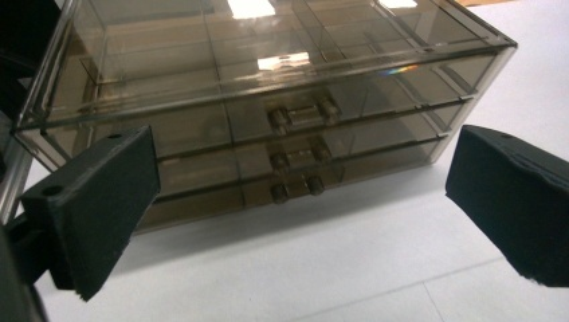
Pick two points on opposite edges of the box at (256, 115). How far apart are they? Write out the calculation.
Real size ≈ 23.6 cm
Endpoints: (22, 115), (466, 115)
Size in pixels = 466 − 22 = 444 px
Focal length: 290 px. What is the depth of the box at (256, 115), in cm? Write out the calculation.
Depth = focal length × real size / size in pixels = 290 × 23.6 / 444 = 15.4 cm
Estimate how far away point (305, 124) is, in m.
0.153
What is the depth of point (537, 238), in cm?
6.4
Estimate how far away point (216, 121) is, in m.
0.139
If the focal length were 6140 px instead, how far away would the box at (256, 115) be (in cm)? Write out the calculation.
Depth = focal length × real size / size in pixels = 6140 × 23.6 / 444 = 326.4 cm
